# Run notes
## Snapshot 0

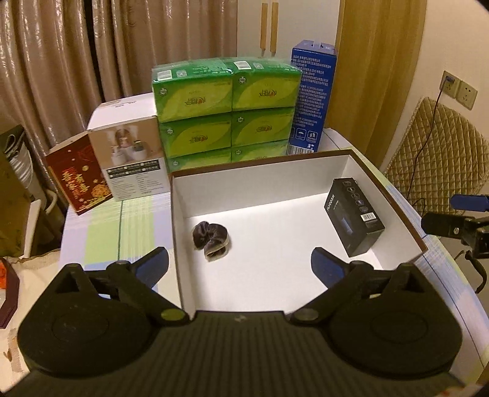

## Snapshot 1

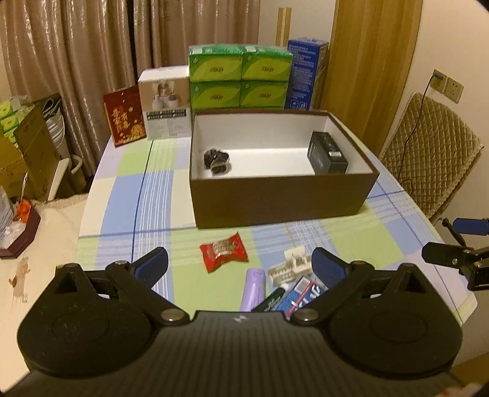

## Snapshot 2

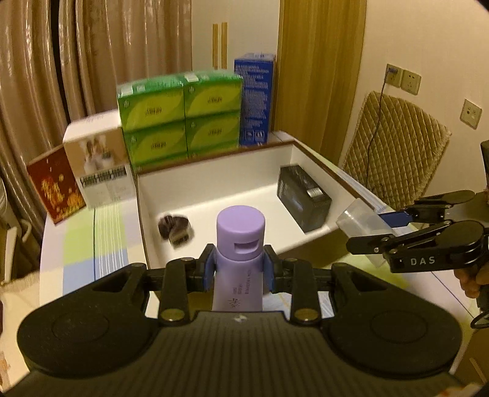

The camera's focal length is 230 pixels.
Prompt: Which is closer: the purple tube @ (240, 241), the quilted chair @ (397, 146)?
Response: the purple tube

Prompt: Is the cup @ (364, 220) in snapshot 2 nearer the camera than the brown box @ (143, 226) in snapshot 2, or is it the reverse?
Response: the cup

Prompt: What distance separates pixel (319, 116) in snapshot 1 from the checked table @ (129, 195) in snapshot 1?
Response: 493 millimetres

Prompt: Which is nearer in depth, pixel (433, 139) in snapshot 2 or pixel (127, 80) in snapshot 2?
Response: pixel (433, 139) in snapshot 2

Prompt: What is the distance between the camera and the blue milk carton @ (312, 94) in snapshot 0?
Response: 421 millimetres

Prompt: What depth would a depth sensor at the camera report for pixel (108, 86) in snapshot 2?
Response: 1037 millimetres

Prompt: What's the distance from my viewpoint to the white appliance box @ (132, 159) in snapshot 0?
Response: 387 millimetres

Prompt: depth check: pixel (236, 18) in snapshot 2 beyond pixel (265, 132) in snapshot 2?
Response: yes

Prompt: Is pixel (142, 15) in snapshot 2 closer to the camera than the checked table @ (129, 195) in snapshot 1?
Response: no

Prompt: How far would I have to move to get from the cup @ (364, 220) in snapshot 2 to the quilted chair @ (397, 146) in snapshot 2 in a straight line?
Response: 787 millimetres

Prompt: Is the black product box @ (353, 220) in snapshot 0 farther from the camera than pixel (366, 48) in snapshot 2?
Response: no

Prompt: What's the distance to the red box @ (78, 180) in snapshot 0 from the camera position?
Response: 362 millimetres

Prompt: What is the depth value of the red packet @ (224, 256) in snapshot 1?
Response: 350 millimetres

